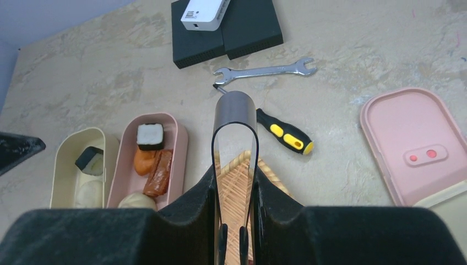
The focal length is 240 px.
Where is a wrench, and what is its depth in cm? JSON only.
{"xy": [265, 71], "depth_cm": 40.0}
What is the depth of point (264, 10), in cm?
42.1
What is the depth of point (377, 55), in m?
0.36
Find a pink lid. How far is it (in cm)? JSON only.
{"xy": [419, 138], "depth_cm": 29.6}
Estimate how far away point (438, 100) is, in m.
0.30
